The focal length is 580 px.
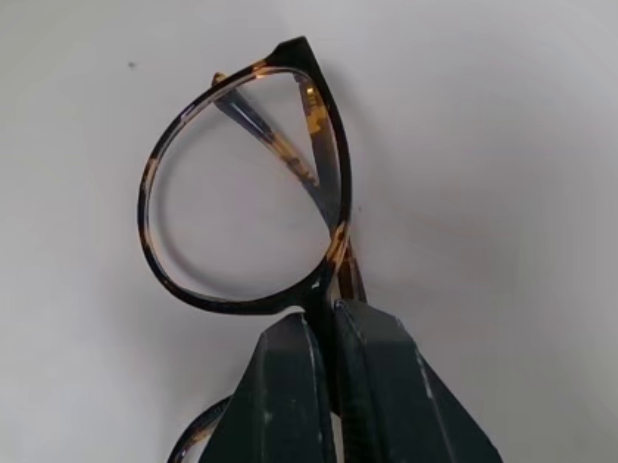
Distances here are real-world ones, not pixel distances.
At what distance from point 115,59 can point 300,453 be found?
110 mm

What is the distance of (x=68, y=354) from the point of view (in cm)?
11.3

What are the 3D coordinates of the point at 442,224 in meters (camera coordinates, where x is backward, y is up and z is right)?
(-0.125, 0.001, 0.028)

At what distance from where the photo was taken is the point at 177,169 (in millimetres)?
128

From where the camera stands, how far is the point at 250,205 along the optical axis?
0.12m

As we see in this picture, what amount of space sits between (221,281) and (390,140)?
49mm

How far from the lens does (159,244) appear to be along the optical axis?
0.12 meters

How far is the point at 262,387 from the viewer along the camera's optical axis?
0.226 ft

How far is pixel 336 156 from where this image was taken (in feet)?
0.41

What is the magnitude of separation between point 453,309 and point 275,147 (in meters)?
0.05

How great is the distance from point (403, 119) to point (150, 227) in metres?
0.06

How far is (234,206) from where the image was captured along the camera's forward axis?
125 millimetres

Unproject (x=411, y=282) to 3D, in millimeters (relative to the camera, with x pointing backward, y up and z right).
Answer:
(-120, -11, 21)

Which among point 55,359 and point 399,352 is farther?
point 55,359

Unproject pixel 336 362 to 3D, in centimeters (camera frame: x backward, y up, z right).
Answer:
(-8.6, -1.9, 0.4)

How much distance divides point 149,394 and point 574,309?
8.7 centimetres

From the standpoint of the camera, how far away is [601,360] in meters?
0.12

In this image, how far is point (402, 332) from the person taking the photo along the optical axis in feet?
0.26

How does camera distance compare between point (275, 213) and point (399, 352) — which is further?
point (275, 213)

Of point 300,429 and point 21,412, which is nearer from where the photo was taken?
point 300,429

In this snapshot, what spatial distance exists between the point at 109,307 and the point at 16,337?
20 millimetres
